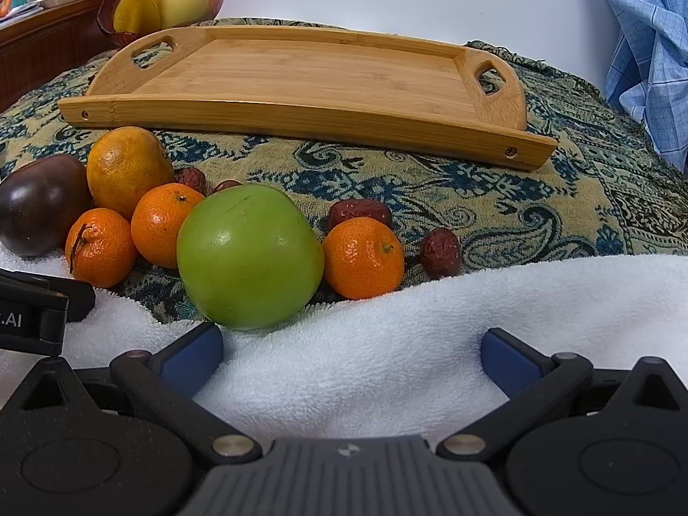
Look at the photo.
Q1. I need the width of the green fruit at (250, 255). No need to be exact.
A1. Approximately 5 centimeters

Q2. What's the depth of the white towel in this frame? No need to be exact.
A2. Approximately 13 centimeters

